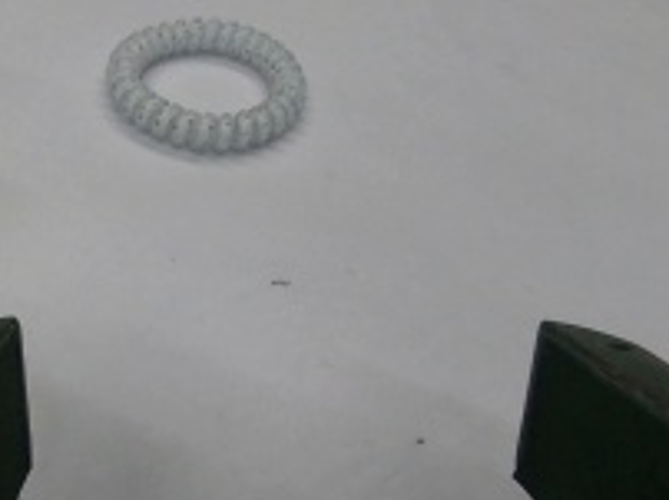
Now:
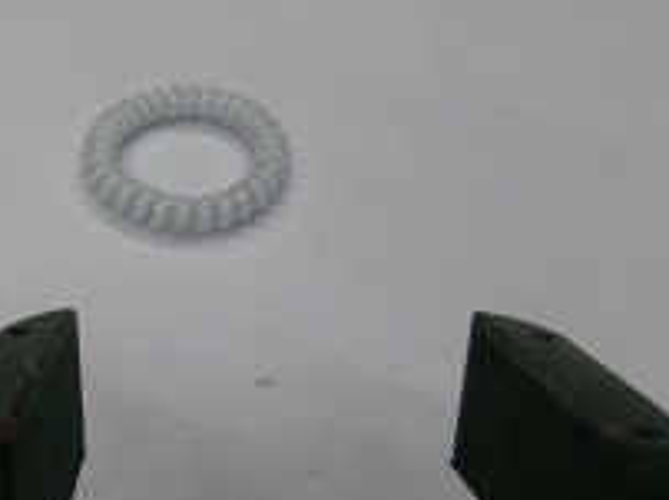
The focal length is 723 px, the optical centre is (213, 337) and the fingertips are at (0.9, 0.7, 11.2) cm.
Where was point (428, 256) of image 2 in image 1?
[437, 187]
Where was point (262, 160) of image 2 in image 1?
[281, 88]
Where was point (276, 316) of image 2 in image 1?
[291, 226]
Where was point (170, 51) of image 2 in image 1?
out of view
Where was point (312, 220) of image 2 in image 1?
[327, 149]
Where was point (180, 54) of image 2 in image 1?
out of view
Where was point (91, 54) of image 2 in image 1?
out of view
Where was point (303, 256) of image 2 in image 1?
[317, 180]
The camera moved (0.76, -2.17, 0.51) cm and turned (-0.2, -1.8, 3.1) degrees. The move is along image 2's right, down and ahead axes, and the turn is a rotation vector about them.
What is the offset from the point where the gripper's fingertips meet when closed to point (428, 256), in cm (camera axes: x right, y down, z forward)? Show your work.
Same point in image 1: (437, 187)
Lens distortion: small
Without the rotation = (437, 187) rotated by (0.2, 1.8, -3.1) degrees = (454, 170)
Parallax in y = 170 − 256 = -86 px
Pixels from centre = 170 − 337 = -167 px
Depth = (focal length × move down − pixels from centre × move ahead) ÷ parallax = (723 × (-2.17) − (-167) × 0.51) ÷ (-86) = (-1568.91 − (-85.17)) ÷ (-86) = -1483.74 ÷ (-86) = 17.3 cm
Right of the camera = (x − centre x) × depth ÷ focal length = (428 − 213) × 17.3 ÷ 723 = 5.1 cm
Down from the camera = (y − centre y) × depth ÷ focal length = (256 − 337) × 17.3 ÷ 723 = -1.9 cm
From the fingertips = (right, down, depth) − fingertips = (5.1, -1.9, 17.3) − (0.9, 0.7, 11.2) = (4.2, -2.6, 6.1) cm
Would closing now pinch that exact spot? no
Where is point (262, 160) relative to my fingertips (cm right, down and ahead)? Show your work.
Same point in image 1: (281, 88)
Lens distortion: small
Without the rotation = (281, 88) rotated by (0.2, 1.8, -3.1) degrees = (290, 80)
Parallax in y = 80 − 160 = -80 px
Pixels from centre = 80 − 337 = -257 px
Depth = (focal length × move down − pixels from centre × move ahead) ÷ parallax = (723 × (-2.17) − (-257) × 0.51) ÷ (-80) = (-1568.91 − (-131.07)) ÷ (-80) = -1437.84 ÷ (-80) = 18.0 cm
Right of the camera = (x − centre x) × depth ÷ focal length = (262 − 213) × 18.0 ÷ 723 = 1.2 cm
Down from the camera = (y − centre y) × depth ÷ focal length = (160 − 337) × 18.0 ÷ 723 = -4.4 cm
From the fingertips = (right, down, depth) − fingertips = (1.2, -4.4, 18.0) − (0.9, 0.7, 11.2) = (0.3, -5.1, 6.8) cm
Would closing now pinch that exact spot? no
